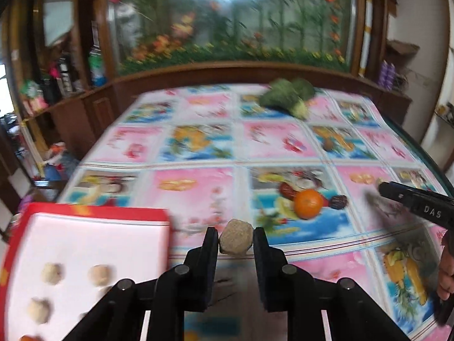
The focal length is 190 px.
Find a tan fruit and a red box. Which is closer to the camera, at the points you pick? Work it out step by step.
Tan fruit: at (235, 237), depth ≈ 11.2 cm
Red box: at (90, 213), depth ≈ 18.3 cm
Compare the depths: 11.2 < 18.3
Closer to the camera: tan fruit
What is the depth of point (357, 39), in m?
0.870
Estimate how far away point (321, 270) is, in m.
0.165
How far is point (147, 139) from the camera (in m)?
0.338
